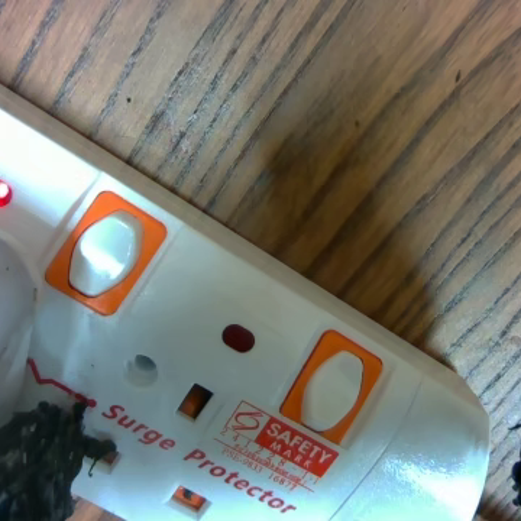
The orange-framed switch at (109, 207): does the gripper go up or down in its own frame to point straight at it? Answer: up
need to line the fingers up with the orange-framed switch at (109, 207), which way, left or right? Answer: left
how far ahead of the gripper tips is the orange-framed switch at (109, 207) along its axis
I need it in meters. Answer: 0.018 meters
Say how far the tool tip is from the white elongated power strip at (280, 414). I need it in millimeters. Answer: 8 millimeters
